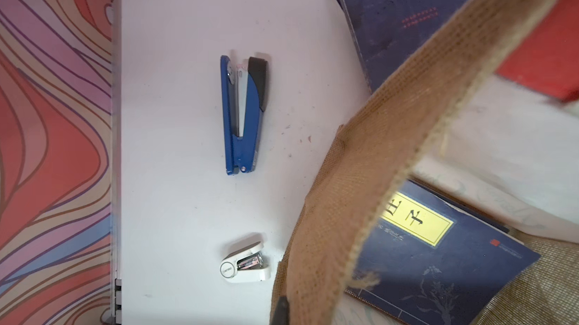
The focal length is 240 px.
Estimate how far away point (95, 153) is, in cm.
40.0
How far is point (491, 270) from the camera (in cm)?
24.6
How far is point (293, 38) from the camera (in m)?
0.332
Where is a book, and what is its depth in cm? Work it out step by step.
Position in the image: (442, 261)
Endpoints: (409, 324), (472, 215)
Size in the image = √((472 − 409)² + (324 − 215)²) = 126 px
Physical size ≈ 13.8 cm
Depth = focal length × physical size / size in the image = 240 × 13.8 / 126 = 26.3 cm
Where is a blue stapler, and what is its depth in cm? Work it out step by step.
Position in the image: (243, 84)
Endpoints: (244, 69), (244, 172)
Size in the image = 172 − 69 = 103 px
Physical size ≈ 13.0 cm
Depth = focal length × physical size / size in the image = 240 × 13.0 / 103 = 30.3 cm
